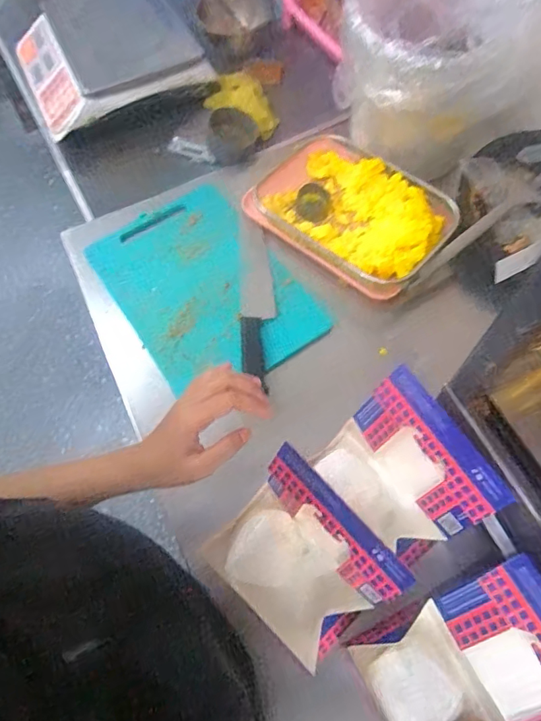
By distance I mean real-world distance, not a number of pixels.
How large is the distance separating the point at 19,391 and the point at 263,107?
117.3 centimetres

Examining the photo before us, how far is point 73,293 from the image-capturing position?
171.5 centimetres

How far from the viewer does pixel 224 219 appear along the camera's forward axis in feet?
2.682

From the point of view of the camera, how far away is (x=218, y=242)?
0.799 m

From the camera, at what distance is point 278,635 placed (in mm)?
528

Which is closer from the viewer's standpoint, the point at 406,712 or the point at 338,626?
the point at 406,712

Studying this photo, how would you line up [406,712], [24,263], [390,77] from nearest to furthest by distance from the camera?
[406,712] → [390,77] → [24,263]

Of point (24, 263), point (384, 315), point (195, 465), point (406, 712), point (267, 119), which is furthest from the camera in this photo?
point (24, 263)

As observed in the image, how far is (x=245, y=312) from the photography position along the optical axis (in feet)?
2.390

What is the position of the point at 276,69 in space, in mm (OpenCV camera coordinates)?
(13, -602, 1017)

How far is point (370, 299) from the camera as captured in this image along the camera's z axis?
0.763 meters

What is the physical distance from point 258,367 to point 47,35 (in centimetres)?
84.5

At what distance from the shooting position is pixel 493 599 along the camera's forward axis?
485 millimetres

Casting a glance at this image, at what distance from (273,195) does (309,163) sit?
0.089 meters

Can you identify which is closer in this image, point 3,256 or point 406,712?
point 406,712

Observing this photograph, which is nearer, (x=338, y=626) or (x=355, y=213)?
(x=338, y=626)

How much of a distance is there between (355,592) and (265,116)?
840 millimetres

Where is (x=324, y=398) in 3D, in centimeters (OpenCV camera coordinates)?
(7.5, 5.2, 67.8)

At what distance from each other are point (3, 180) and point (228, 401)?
6.591 feet

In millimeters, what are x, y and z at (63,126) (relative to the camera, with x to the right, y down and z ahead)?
(-378, -428, 897)

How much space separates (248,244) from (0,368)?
119.9 centimetres

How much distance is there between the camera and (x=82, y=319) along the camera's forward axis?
1.675 metres

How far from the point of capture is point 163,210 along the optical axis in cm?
83.3
